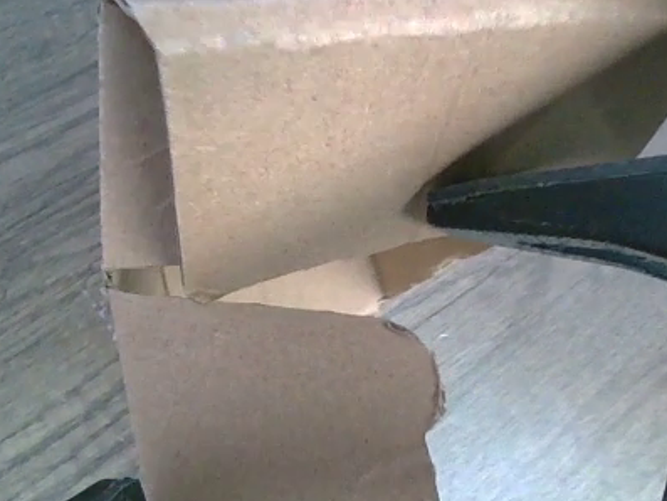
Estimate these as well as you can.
measured depth of the spot at (x=273, y=326): 4.0 inches
distance camera to the spot at (x=318, y=19): 3.0 inches
lens-to-spot at (x=509, y=110) distance: 3.9 inches
Distance (the spot at (x=256, y=15), the spot at (x=0, y=118)): 9.8 inches
the spot at (x=0, y=118) camera distance: 11.3 inches
range delta the spot at (x=115, y=295) minus the spot at (x=256, y=15): 1.2 inches
the spot at (x=380, y=123) depth value: 3.6 inches
